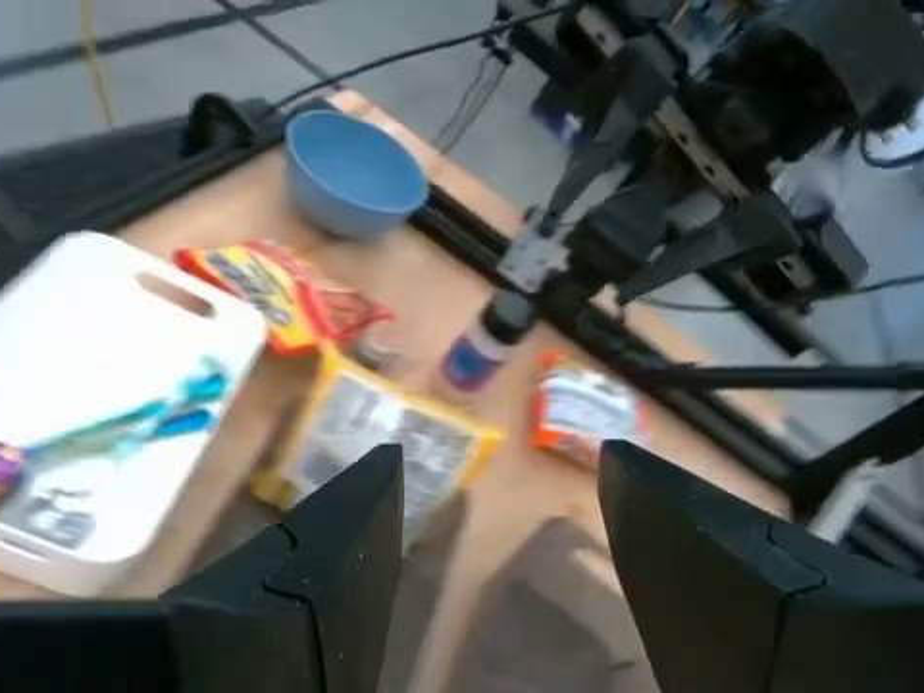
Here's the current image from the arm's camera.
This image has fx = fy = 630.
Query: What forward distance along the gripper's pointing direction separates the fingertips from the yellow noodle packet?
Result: 24.2 centimetres
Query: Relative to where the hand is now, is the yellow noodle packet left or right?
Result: Left
